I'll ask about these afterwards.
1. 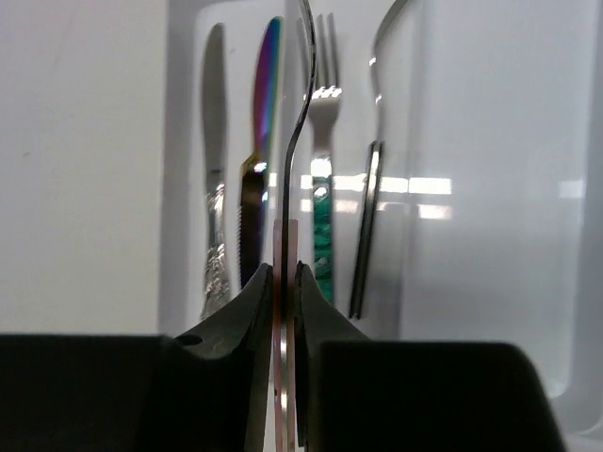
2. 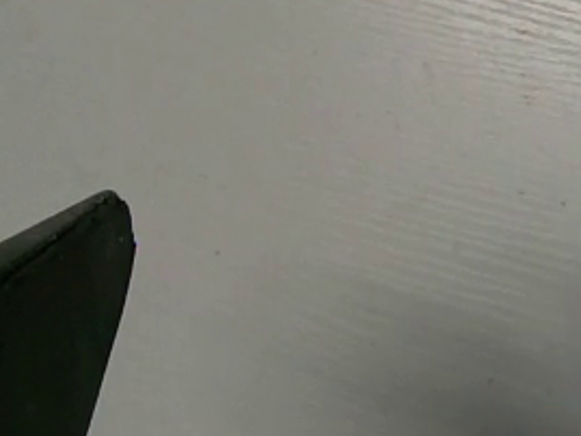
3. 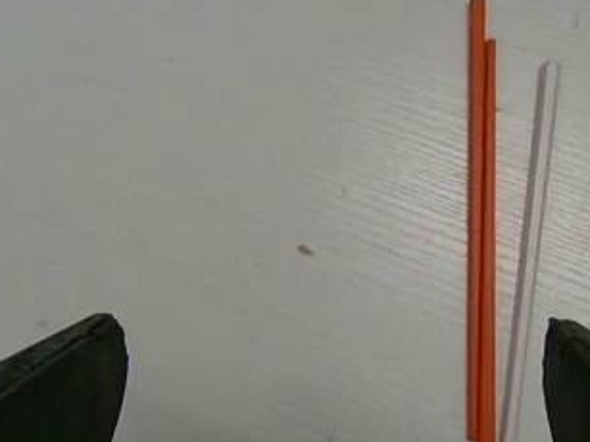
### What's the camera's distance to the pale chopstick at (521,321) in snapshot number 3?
30.3 centimetres

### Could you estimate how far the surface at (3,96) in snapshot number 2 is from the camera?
34.4 centimetres

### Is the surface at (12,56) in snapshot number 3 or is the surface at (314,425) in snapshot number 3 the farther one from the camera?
the surface at (12,56) in snapshot number 3

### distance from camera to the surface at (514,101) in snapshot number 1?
22.2 centimetres

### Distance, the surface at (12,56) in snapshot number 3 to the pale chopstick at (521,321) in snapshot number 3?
25.9 centimetres

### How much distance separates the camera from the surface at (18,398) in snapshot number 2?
11.2 centimetres

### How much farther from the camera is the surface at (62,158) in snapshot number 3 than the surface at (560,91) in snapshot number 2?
8.9 centimetres

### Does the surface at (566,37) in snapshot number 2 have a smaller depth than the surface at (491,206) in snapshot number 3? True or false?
true

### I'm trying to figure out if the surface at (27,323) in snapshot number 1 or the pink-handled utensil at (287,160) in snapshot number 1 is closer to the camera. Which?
the pink-handled utensil at (287,160) in snapshot number 1

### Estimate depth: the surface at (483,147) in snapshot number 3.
31.5 centimetres

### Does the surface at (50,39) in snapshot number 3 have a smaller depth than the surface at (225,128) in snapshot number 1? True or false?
false

